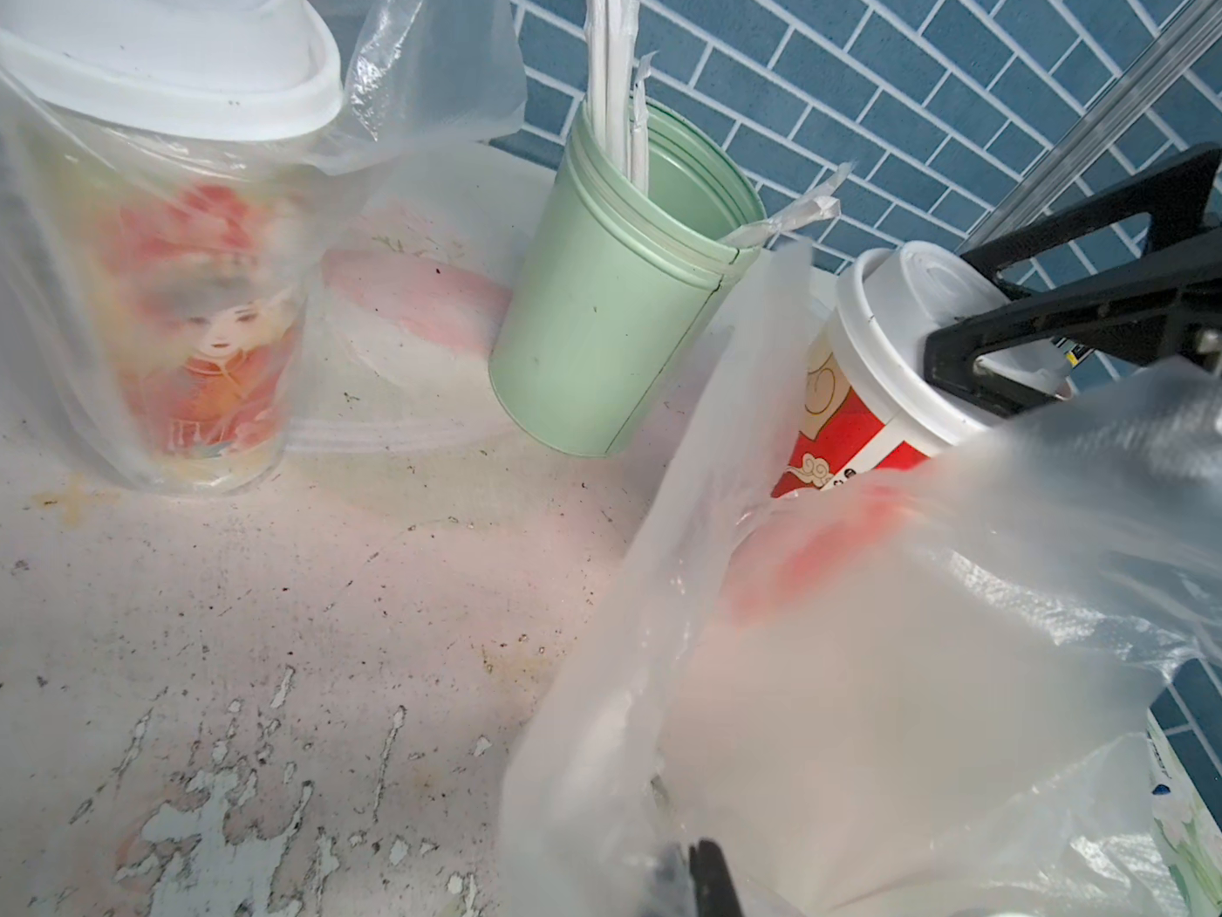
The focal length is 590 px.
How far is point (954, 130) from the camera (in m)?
0.664
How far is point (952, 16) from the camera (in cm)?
55.7
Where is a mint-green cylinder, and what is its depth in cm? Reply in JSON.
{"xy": [629, 271], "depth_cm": 28.3}
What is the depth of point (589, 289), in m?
0.293
